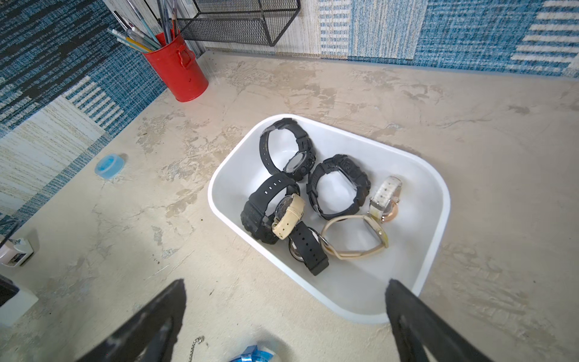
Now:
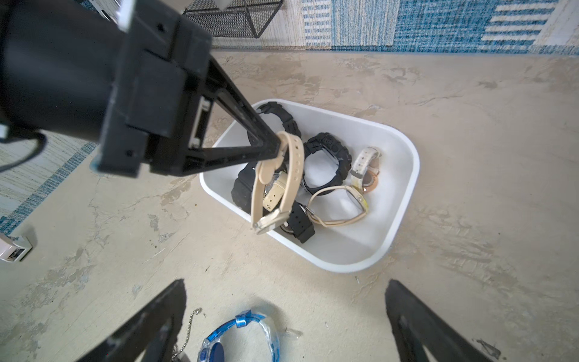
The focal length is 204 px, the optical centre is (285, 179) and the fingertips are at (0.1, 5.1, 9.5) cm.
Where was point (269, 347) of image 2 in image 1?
out of view
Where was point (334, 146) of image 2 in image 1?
[353, 171]
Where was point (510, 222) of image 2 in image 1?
[546, 269]
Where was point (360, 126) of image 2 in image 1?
[382, 152]
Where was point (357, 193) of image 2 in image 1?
[376, 224]
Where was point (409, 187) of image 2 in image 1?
[440, 226]
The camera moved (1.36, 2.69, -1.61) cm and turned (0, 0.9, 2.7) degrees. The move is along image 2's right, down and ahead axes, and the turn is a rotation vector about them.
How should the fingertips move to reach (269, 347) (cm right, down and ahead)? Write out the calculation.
Same point in image 1: out of view, so can't triangulate
Estimated depth: about 21.4 cm
Right of the camera: about -1.8 cm
Down from the camera: about 16.5 cm
From the fingertips = (right, down, depth) - fingertips = (-1.8, 16.5, 21.4) - (0.1, 5.1, 9.5) = (-1.9, 11.4, 11.9) cm
Between the fingers? no
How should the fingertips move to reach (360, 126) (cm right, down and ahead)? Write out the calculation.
Same point in image 1: (382, 152)
Lens distortion: small, but non-square pixels can throw off triangulation
Estimated depth: about 25.2 cm
Right of the camera: about 9.3 cm
Down from the camera: about -6.1 cm
From the fingertips = (right, down, depth) - fingertips = (9.3, -6.1, 25.2) - (0.1, 5.1, 9.5) = (9.2, -11.2, 15.7) cm
Between the fingers? no
